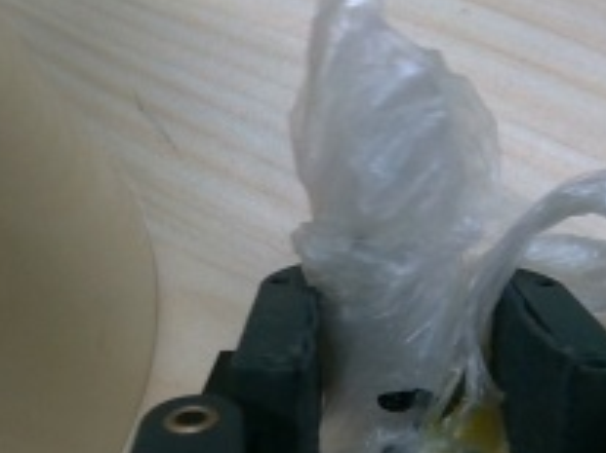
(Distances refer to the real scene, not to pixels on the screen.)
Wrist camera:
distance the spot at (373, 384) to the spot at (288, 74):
97 mm
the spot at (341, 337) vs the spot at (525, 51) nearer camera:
The spot at (341, 337)
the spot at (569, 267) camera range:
106 mm
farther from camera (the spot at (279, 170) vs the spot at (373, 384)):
The spot at (279, 170)
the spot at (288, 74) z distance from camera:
166 mm
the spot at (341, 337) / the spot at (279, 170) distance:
67 mm
